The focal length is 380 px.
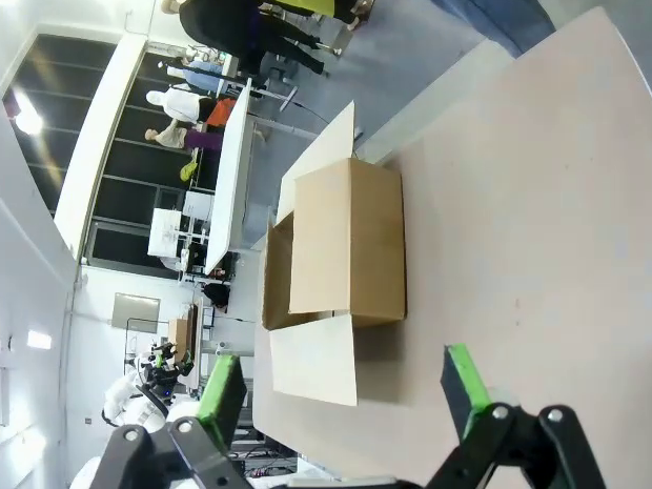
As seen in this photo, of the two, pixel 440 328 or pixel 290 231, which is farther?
pixel 290 231

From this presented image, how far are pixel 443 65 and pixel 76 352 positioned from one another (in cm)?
534.0

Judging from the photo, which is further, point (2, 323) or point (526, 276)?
point (2, 323)

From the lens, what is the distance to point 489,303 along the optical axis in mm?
430

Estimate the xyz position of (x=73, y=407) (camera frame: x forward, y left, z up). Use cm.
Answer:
(408.9, 347.1, -222.1)

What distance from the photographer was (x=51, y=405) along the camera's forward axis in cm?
345.7

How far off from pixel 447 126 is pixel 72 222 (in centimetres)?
531.5

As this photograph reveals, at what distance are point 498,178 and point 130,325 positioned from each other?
17.788 feet

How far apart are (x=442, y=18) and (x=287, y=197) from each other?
5.465ft

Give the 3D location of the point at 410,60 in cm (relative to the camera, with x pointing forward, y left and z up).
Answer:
(204.1, -49.9, 108.7)

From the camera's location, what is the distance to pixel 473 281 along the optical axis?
1.506 ft

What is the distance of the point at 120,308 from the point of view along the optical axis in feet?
15.721

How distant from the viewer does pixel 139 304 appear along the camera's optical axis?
4.949 metres

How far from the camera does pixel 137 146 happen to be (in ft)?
17.277

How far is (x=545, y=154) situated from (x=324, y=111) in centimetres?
283.7

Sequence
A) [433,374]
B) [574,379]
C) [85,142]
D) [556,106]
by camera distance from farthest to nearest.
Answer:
[85,142] → [433,374] → [556,106] → [574,379]

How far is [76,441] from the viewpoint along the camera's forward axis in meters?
3.977

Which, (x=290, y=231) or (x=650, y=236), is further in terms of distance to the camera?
(x=290, y=231)

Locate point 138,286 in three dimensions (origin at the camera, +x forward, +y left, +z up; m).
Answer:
(4.994, 2.684, -0.595)

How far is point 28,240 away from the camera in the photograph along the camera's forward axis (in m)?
2.744

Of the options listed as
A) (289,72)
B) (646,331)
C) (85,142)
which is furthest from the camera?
(85,142)

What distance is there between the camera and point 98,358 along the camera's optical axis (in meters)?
4.467

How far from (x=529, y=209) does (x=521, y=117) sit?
0.400ft
